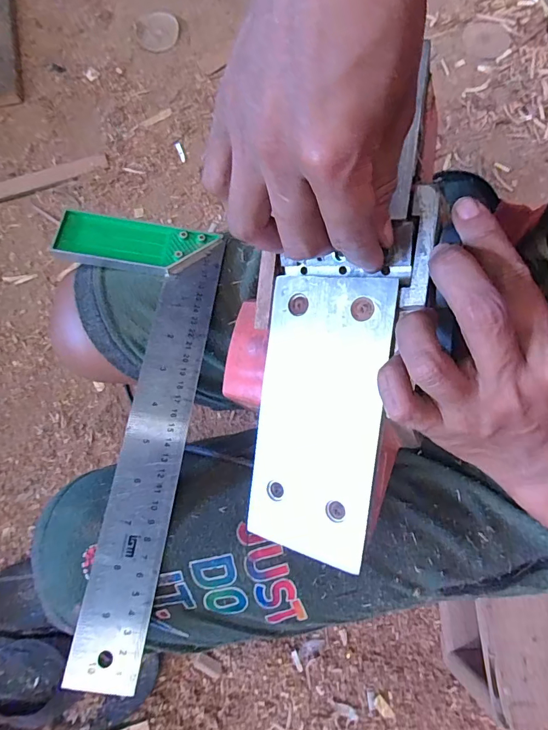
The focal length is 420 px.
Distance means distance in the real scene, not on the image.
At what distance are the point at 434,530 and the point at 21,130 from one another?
934mm

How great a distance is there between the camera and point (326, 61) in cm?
14.1

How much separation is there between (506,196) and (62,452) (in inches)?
34.80

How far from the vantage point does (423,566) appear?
0.921 ft

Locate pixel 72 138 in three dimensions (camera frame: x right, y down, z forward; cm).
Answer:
(-37.6, -42.3, 77.6)

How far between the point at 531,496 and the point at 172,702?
0.581 m

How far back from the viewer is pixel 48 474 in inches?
25.07

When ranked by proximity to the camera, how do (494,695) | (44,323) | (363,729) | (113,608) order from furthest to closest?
(44,323) → (363,729) → (494,695) → (113,608)

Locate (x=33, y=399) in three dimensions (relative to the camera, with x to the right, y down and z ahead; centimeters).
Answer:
(-38.6, 5.6, 66.6)

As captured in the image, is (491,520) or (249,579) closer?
(249,579)

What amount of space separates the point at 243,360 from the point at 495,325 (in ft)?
0.521

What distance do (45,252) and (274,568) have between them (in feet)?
2.250

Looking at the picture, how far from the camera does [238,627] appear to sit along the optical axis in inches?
10.50

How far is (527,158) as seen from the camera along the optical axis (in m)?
0.785

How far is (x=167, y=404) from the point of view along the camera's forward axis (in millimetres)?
282

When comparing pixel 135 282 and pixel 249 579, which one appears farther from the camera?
pixel 135 282

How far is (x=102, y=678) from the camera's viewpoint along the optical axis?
230 mm

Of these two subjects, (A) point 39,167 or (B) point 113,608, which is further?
(A) point 39,167

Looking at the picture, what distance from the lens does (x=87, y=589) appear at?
0.805 feet

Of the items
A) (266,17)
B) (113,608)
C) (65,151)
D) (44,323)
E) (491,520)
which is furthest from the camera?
(65,151)

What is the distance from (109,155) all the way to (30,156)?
14.7 cm

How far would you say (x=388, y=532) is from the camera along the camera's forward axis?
0.277 meters

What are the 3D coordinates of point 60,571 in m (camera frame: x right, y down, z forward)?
(-0.130, 0.126, 0.254)
